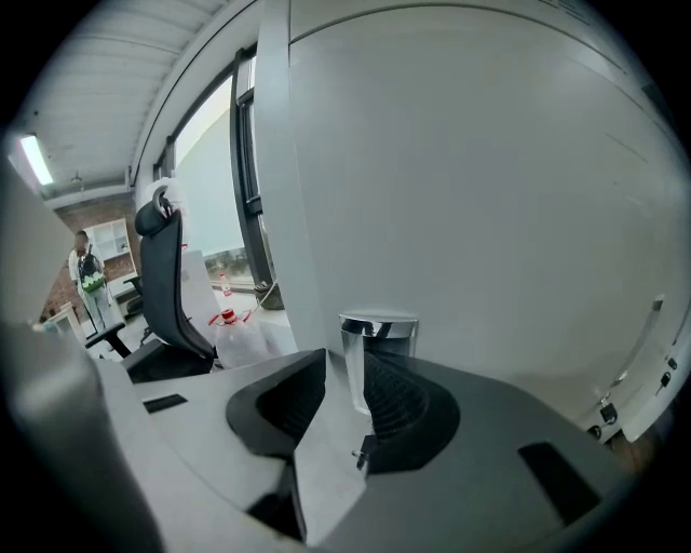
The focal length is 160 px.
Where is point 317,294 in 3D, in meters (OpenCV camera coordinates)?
(-0.019, 0.014, 0.109)

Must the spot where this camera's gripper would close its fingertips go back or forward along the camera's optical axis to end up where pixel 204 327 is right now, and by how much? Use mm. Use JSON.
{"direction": "forward", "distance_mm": 611}

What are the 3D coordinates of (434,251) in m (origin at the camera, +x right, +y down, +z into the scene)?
(0.046, -0.011, 0.078)

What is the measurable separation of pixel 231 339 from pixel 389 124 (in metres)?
0.966

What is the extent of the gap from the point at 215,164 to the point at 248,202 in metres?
0.695

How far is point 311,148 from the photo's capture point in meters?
0.089

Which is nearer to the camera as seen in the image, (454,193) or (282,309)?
(454,193)

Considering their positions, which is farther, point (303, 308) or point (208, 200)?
point (208, 200)

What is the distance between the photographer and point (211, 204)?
1228 millimetres

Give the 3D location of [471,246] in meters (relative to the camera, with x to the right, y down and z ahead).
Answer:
(0.064, -0.013, 0.070)

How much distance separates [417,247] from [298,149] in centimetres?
9.9

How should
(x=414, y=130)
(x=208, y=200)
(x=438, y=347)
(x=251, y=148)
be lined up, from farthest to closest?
(x=208, y=200), (x=251, y=148), (x=438, y=347), (x=414, y=130)

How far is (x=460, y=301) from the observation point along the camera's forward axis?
3.06 inches

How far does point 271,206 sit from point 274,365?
0.100m

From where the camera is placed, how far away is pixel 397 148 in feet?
0.231

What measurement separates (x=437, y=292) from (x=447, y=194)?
0.167 feet

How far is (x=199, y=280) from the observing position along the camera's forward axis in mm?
831

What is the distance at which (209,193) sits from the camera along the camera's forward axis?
119.1 centimetres

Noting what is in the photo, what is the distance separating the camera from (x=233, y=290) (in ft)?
4.353

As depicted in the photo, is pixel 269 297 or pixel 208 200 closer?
pixel 269 297

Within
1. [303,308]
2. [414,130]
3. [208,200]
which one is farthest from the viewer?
[208,200]

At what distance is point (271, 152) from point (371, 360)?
15.8 centimetres

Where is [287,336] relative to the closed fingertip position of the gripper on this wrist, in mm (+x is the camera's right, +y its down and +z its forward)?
(-300, 285, 702)

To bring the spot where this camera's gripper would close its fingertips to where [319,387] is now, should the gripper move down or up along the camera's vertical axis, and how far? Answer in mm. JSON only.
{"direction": "down", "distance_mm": 21}

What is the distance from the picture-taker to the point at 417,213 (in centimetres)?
7.7

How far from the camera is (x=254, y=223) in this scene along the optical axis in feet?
3.530

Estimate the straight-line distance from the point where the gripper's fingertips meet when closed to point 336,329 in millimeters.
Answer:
14
